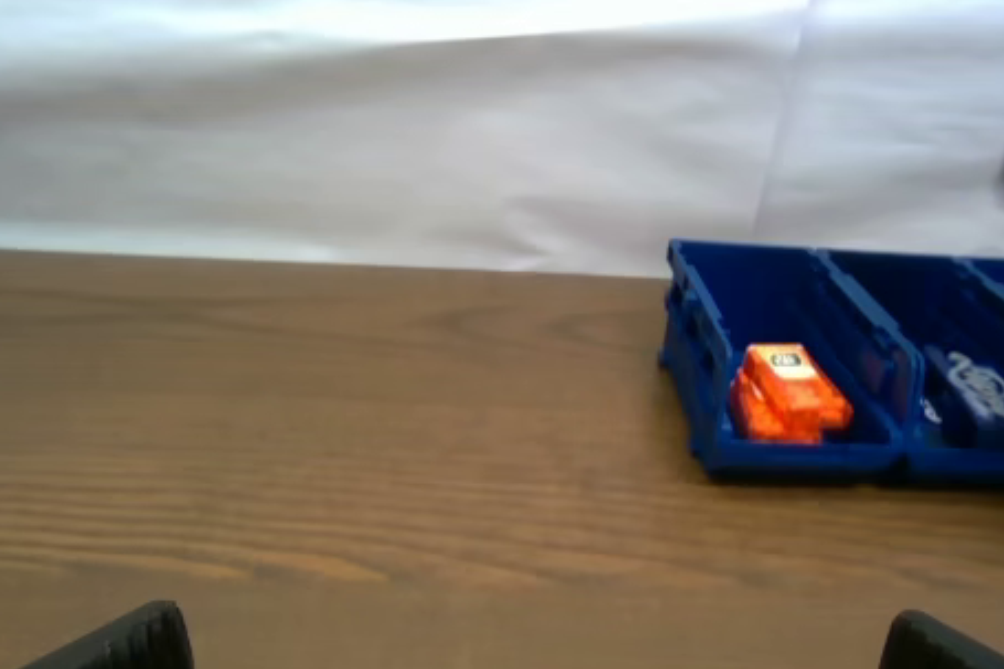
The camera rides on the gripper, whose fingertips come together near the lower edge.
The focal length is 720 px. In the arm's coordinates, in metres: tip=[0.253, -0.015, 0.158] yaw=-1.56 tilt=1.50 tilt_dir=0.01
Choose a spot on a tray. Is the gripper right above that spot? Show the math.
Tray: at (802, 440)
Where the gripper would land: below the picture
Offset right in the picture ≈ 0.143 m
Offset up in the picture ≈ 0.258 m
Picture right, in the arm's axes = (cos(yaw), sin(yaw)) = (cos(-1.56), sin(-1.56)) = (0.011, -1.000)
Picture up, in the arm's axes = (-sin(yaw), cos(yaw)) = (1.000, 0.011)
Move = offset right × picture right + offset up × picture up = 0.143 × (0.011, -1.000) + 0.258 × (1.000, 0.011) = (0.260, -0.140) m
Target = tip + move = (0.253, -0.015) + (0.260, -0.140) = (0.513, -0.155) m
Length of the move = √(0.260² + (-0.140)²) = 0.295 m
Lined up (within 0.02 m)? 0.295 ≥ 0.02, so no
